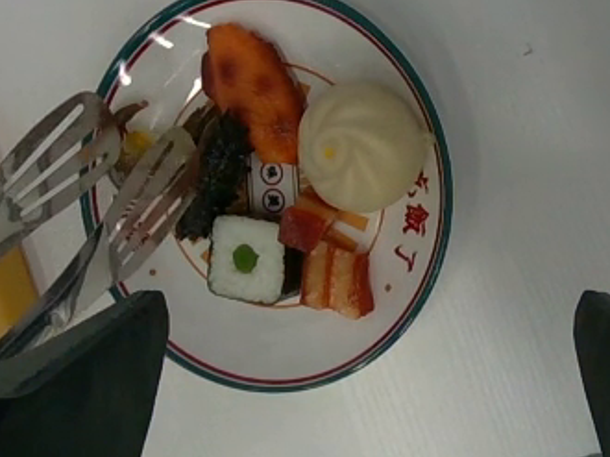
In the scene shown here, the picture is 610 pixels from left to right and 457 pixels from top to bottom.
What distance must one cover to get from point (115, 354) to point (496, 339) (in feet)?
0.825

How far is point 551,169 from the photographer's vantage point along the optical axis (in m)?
0.321

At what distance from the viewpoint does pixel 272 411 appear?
39.5 cm

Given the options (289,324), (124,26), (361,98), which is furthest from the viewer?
(124,26)

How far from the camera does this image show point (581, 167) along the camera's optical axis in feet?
1.036

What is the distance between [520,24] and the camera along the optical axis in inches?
12.53

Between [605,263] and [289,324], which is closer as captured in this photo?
[605,263]

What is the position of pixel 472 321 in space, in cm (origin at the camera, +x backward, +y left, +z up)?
(-34.5, -8.1, -4.5)

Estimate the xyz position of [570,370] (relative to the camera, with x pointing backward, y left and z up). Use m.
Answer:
(-0.330, -0.124, -0.067)

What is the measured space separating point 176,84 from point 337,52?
0.089 metres

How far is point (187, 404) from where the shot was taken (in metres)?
0.416

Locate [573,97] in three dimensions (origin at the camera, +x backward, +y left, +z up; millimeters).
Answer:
(-313, -121, 59)

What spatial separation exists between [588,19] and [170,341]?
10.24 inches

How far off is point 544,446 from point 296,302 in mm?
140

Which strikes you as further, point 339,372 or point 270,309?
point 270,309

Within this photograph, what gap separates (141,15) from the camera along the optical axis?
1.295ft

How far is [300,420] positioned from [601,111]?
0.718 feet

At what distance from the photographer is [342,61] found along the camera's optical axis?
0.342m

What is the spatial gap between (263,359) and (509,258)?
0.134m

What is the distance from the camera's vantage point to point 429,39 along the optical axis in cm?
33.5

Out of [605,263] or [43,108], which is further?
[43,108]

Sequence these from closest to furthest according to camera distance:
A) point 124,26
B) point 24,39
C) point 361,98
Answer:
point 361,98
point 124,26
point 24,39

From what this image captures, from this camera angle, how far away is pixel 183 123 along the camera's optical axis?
380mm
